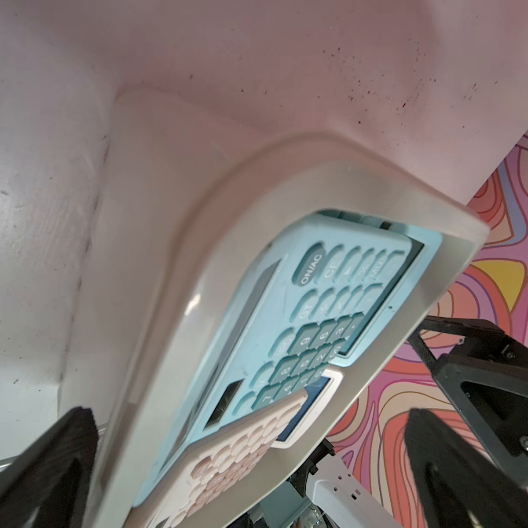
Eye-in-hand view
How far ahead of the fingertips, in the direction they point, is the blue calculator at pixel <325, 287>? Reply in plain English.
Approximately 5.1 centimetres.
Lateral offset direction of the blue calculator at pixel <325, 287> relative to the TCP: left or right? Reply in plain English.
Right, as far as I can tell.
